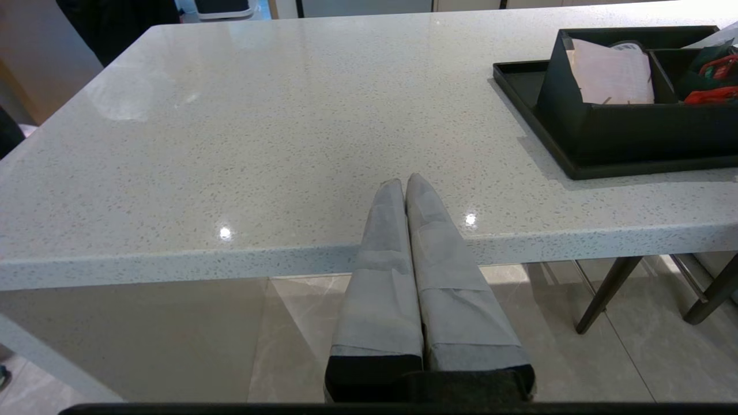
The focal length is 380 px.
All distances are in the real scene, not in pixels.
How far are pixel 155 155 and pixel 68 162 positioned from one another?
0.092 m

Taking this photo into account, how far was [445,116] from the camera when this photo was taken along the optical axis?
46.0 cm

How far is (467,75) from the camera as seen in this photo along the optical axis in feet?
1.773

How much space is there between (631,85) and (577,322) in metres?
1.020

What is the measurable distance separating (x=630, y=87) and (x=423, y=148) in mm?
210

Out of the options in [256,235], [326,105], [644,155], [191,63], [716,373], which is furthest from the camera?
[716,373]

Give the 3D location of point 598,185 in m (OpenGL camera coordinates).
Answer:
(0.224, 0.027, -0.362)

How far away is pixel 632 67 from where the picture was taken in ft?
1.212

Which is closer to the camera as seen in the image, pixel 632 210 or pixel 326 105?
pixel 632 210

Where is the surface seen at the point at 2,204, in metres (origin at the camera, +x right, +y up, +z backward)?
(-0.350, 0.007, -0.354)

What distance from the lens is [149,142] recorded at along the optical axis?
42.4 cm

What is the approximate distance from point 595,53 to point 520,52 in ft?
0.797

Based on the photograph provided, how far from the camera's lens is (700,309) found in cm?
112.5

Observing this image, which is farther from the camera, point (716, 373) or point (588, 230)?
point (716, 373)

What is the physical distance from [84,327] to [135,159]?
0.734ft

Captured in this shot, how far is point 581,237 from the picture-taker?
0.321m

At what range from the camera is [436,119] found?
17.96 inches

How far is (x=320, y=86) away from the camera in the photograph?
0.524m

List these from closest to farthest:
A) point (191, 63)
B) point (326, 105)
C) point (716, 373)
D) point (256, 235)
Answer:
point (256, 235) < point (326, 105) < point (191, 63) < point (716, 373)

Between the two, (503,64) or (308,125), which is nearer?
(308,125)

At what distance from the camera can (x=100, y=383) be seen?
1.640ft

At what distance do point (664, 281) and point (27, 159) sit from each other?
5.415 ft

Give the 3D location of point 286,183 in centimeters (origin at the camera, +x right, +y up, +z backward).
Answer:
(-8.2, 2.9, -37.0)
